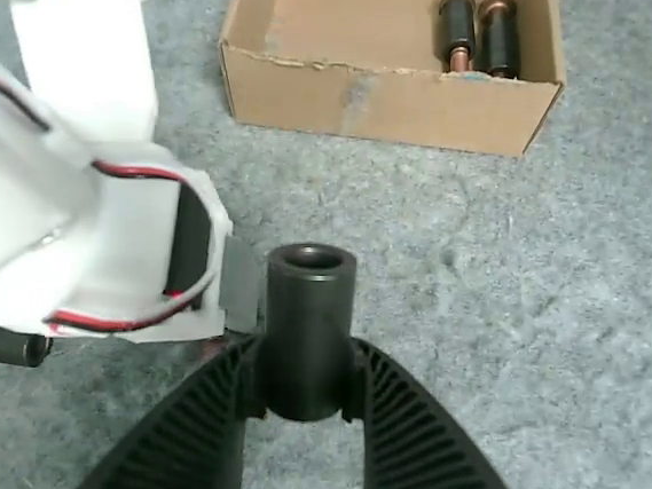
- At what distance from the camera does the surface at (533, 273) appear? No need to be exact. Tell me briefly.
- From the lens, the surface at (533, 273) is about 0.23 m away.
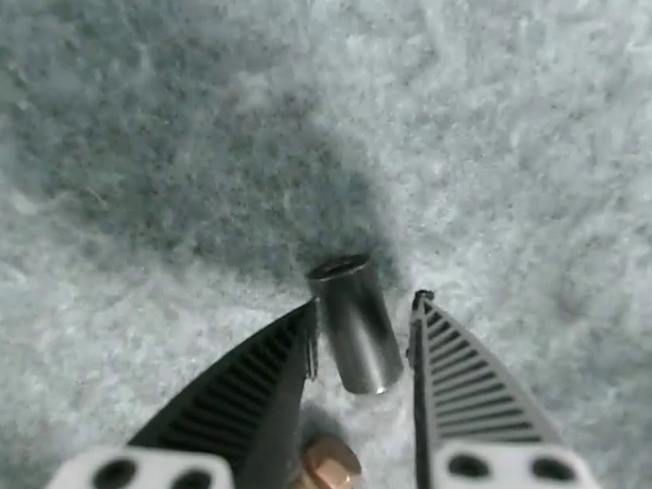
- At what distance from the camera does the bolt located at (329, 469) appear? No need to be exact. Tell me briefly.
- From the lens, the bolt located at (329, 469) is about 0.13 m away.
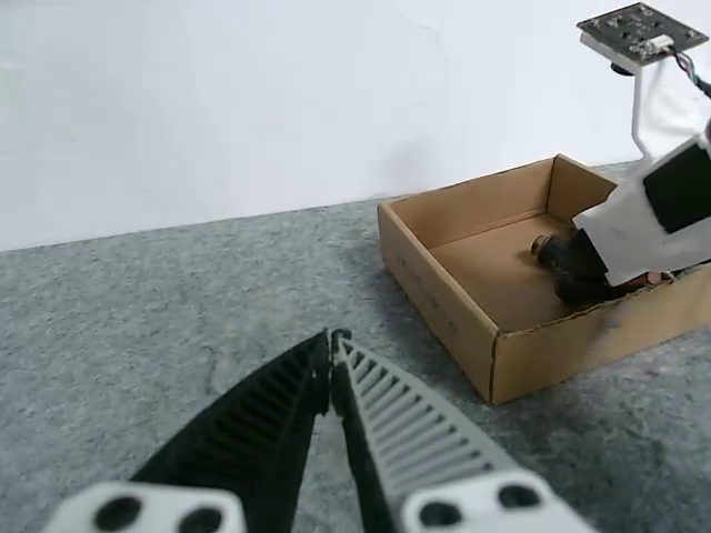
- At what distance from the camera does the surface at (50, 353) appear? No need to be exact. Tell me briefly.
- From the lens, the surface at (50, 353) is about 0.34 m away.
